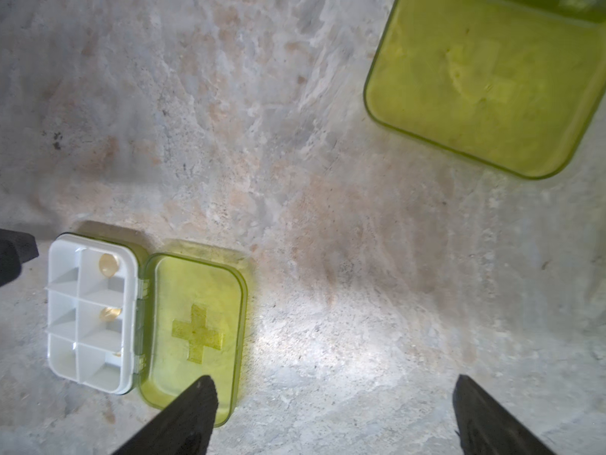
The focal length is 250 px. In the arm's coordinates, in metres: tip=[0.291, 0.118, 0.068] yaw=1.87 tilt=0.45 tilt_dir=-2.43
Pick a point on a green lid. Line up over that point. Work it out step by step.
Green lid: pixel (489, 78)
Going straight down, the gripper lands at: (350, 326)
Error right in the picture ~ 0.068 m
Error up in the picture ~ 0.126 m
Picture right, in the arm's axes = (cos(yaw), sin(yaw)) = (cos(1.87), sin(1.87)) = (-0.295, 0.956)
Picture up, in the arm's axes = (-sin(yaw), cos(yaw)) = (-0.956, -0.295)
Move = error right * picture right + error up * picture up = 0.068 * (-0.295, 0.956) + 0.126 * (-0.956, -0.295) = (-0.141, 0.028) m
New position = tip + move = (0.291, 0.118) + (-0.141, 0.028) = (0.150, 0.146) m
Length of the move = sqrt((-0.141)**2 + 0.028**2) = 0.144 m
Lined up before moving (within 0.02 m)? 0.144 >= 0.02, so no
